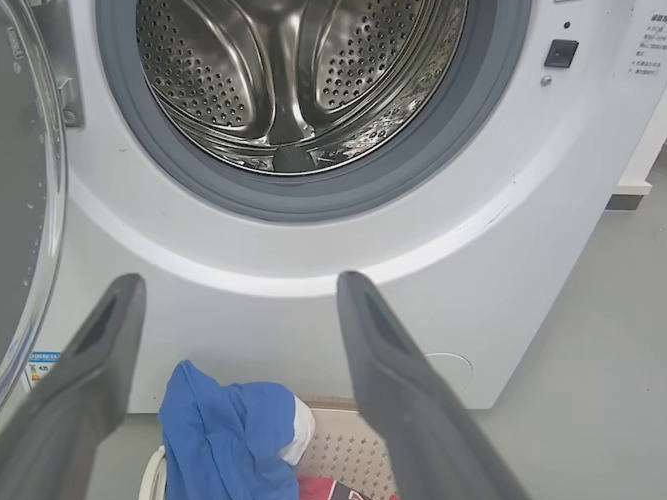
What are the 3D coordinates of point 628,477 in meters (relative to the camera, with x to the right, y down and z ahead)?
(0.382, 0.298, 0.693)

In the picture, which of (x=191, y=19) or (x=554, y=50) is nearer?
(x=554, y=50)

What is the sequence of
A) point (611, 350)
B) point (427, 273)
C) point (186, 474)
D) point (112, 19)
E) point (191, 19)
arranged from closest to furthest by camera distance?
point (112, 19)
point (186, 474)
point (427, 273)
point (191, 19)
point (611, 350)

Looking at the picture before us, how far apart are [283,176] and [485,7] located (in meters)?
0.224

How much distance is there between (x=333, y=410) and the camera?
0.521 meters

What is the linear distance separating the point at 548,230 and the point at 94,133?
17.51 inches

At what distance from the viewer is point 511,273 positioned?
0.557m

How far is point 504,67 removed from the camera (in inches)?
17.36

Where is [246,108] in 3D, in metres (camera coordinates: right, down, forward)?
(-0.143, -0.232, 0.798)

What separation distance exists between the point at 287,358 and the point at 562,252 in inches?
12.40

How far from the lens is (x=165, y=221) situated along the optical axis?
18.17 inches

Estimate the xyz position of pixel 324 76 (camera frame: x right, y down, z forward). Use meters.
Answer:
(-0.015, -0.264, 0.760)

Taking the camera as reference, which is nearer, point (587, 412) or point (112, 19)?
point (112, 19)

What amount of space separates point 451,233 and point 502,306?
121mm

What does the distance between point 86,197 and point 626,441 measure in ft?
2.551

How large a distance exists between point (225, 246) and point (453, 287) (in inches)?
9.73

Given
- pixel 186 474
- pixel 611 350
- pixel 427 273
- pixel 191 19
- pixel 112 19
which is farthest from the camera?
pixel 611 350

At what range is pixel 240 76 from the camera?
0.766m

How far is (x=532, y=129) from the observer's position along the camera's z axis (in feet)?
1.574

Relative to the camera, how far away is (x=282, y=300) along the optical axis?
1.709 ft

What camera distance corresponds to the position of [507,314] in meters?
0.594

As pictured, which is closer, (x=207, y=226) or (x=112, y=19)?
(x=112, y=19)

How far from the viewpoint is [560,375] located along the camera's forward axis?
2.735 feet
